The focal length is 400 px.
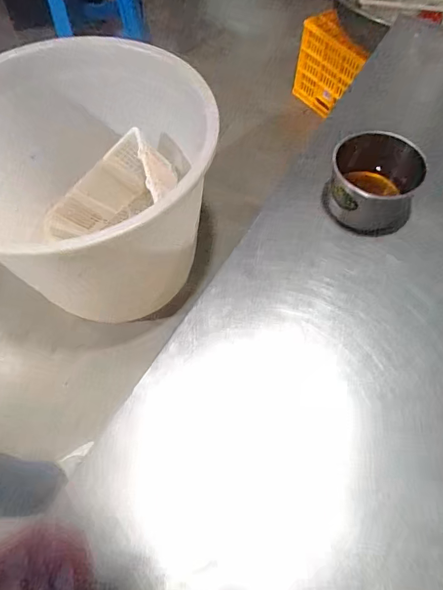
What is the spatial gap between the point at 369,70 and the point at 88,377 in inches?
47.30

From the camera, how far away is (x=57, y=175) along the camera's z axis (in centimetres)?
127.7

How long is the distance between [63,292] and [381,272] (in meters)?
0.776

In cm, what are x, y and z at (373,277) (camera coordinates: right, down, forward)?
(22.0, -2.5, 58.0)

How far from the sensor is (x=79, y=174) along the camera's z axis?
1.292 m

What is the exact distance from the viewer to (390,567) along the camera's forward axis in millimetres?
423

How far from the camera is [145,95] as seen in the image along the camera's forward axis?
112.8 centimetres

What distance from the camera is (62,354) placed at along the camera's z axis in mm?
1311

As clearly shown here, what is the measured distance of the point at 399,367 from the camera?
20.06 inches

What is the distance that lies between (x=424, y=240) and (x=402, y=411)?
0.916 ft

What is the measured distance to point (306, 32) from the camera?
1769 mm

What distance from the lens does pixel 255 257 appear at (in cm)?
60.2

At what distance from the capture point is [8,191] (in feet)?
4.137

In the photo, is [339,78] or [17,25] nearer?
[339,78]

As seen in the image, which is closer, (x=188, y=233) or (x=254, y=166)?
(x=188, y=233)

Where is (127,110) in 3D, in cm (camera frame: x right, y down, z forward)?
(-27.7, -54.4, 117.9)

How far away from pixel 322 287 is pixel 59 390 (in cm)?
96.6

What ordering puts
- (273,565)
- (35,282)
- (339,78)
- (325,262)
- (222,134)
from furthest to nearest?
(222,134) > (339,78) > (35,282) > (325,262) > (273,565)

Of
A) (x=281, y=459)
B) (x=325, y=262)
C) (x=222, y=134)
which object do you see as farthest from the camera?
(x=222, y=134)

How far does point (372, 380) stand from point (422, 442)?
88 millimetres

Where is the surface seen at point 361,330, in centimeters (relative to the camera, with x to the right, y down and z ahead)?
(18.6, 4.7, 53.3)

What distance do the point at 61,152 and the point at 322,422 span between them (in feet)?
3.756

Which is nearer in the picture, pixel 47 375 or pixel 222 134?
pixel 47 375
